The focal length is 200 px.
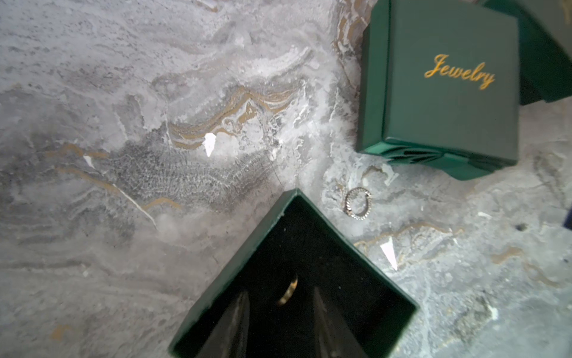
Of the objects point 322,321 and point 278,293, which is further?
point 278,293

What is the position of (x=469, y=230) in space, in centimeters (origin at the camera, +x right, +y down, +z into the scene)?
(13.6, 3.2, 14.4)

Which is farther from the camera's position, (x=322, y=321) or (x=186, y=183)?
(x=186, y=183)

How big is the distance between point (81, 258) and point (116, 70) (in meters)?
0.095

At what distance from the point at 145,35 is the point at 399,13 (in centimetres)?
13.8

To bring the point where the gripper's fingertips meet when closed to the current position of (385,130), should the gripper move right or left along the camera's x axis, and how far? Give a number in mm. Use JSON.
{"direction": "right", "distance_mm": 52}

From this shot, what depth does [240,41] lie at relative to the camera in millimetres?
123

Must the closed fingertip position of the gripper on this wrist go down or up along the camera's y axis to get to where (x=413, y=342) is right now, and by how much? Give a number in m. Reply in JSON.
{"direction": "down", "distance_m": 0.046}

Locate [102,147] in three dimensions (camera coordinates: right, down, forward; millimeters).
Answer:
(-94, -18, 106)

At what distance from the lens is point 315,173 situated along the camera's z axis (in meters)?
0.126

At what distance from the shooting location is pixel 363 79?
130 mm

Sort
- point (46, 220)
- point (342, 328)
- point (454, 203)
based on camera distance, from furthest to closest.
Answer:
point (454, 203)
point (46, 220)
point (342, 328)

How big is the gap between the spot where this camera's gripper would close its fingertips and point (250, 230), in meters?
0.037

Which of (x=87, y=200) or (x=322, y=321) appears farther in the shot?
(x=87, y=200)

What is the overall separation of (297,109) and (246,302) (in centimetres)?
10.4

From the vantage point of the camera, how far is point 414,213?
0.449 ft

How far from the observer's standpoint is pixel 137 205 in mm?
107

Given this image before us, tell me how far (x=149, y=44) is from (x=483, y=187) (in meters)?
0.241

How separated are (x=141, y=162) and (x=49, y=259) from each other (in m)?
0.061

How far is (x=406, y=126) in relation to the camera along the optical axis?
0.099 m

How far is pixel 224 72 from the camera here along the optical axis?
12.0 centimetres

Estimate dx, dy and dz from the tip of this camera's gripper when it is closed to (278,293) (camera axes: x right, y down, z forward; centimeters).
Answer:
(-0.1, 0.6, 1.5)

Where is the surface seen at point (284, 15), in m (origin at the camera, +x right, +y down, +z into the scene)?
(0.002, -0.101, 0.129)

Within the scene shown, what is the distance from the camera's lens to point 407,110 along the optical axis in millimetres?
100

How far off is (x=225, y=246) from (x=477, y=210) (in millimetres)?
179

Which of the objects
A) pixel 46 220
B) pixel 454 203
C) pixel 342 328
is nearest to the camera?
pixel 342 328

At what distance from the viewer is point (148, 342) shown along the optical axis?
0.340 ft
